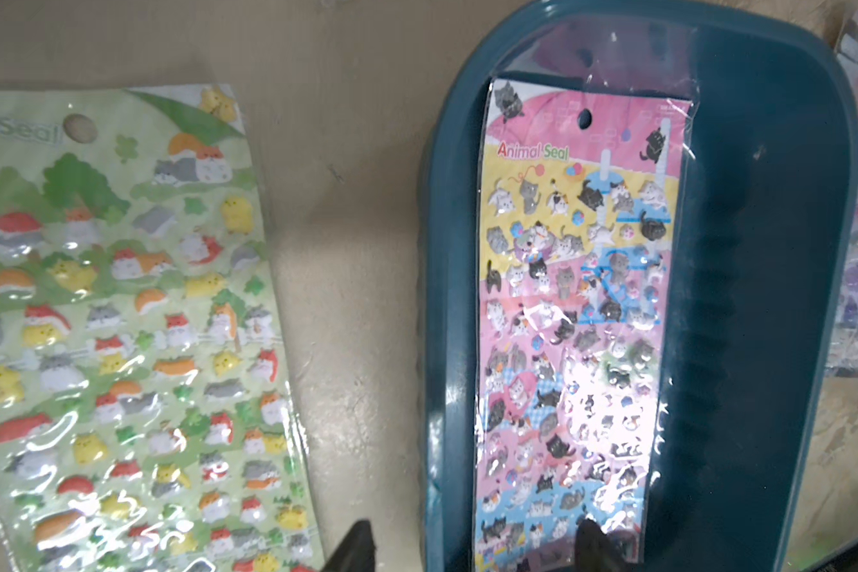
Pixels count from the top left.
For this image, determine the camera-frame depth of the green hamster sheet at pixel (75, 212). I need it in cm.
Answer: 13.6cm, roughly.
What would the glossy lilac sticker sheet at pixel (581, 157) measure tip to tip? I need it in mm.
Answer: 221mm.
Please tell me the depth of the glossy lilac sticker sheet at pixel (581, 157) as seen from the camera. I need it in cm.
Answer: Looks like 18.8cm.
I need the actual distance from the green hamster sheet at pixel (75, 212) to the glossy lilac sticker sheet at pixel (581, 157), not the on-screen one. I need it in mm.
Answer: Looks like 182mm.
